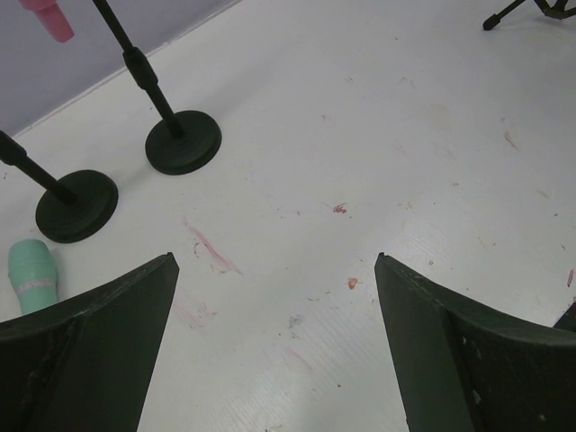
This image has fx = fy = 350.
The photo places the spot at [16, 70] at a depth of 53cm.
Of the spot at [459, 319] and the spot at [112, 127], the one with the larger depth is the spot at [112, 127].
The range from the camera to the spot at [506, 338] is 6cm.
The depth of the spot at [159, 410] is 34cm.
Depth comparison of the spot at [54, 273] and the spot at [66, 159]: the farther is the spot at [66, 159].
